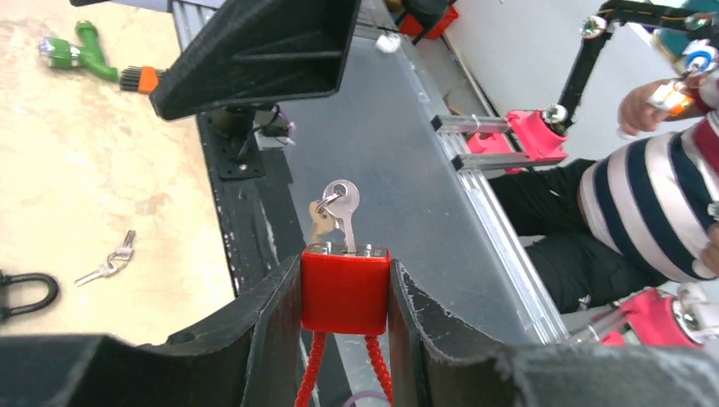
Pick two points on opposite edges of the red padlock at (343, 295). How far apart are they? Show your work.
Real span ≈ 3.1 cm
Endpoints: (341, 332), (346, 252)
Span in the image = √((346 - 341)² + (332 - 252)²) = 80 px
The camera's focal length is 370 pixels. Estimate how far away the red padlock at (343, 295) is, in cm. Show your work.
Distance from the camera = focal length · real span / span in the image = 370 · 3.1 / 80 = 14.3 cm
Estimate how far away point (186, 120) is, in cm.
56.4
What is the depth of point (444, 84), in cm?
238.9
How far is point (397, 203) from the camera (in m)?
0.67
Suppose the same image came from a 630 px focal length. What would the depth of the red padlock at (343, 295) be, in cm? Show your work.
Distance from the camera = focal length · real span / span in the image = 630 · 3.1 / 80 = 24.4 cm
